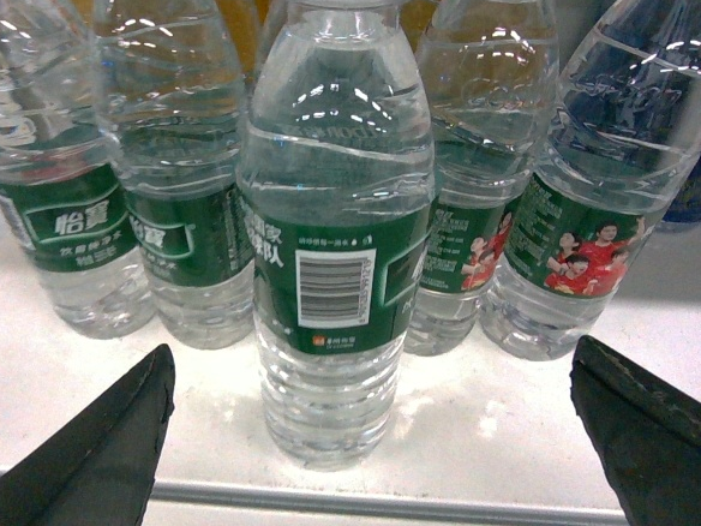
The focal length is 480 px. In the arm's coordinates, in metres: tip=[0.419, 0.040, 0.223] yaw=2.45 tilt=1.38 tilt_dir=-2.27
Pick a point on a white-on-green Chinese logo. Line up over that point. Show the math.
White-on-green Chinese logo: pixel (72, 225)
Spot straight below the gripper: below the image
Gap right in the image ≈ -0.131 m
Gap up in the image ≈ 0.117 m
Image right, in the arm's axes = (cos(yaw), sin(yaw)) = (cos(2.45), sin(2.45)) = (-0.770, 0.638)
Image up, in the arm's axes = (-sin(yaw), cos(yaw)) = (-0.638, -0.770)
Move = gap right × image right + gap up × image up = -0.131 × (-0.770, 0.638) + 0.117 × (-0.638, -0.770) = (0.026, -0.174) m
Target = tip + move = (0.419, 0.040) + (0.026, -0.174) = (0.445, -0.134) m
Length of the move = √(0.026² + (-0.174)²) = 0.176 m
Lined up before moving (within 0.02 m)? 0.176 ≥ 0.02, so no
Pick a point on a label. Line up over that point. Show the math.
Label: pixel (581, 255)
Spot straight below the gripper: below the image
Gap right in the image ≈ 0.110 m
Gap up in the image ≈ 0.107 m
Image right, in the arm's axes = (cos(yaw), sin(yaw)) = (cos(2.45), sin(2.45)) = (-0.770, 0.638)
Image up, in the arm's axes = (-sin(yaw), cos(yaw)) = (-0.638, -0.770)
Move = gap right × image right + gap up × image up = 0.110 × (-0.770, 0.638) + 0.107 × (-0.638, -0.770) = (-0.153, -0.012) m
Target = tip + move = (0.419, 0.040) + (-0.153, -0.012) = (0.266, 0.028) m
Length of the move = √((-0.153)² + (-0.012)²) = 0.153 m
Lined up before moving (within 0.02 m)? 0.153 ≥ 0.02, so no
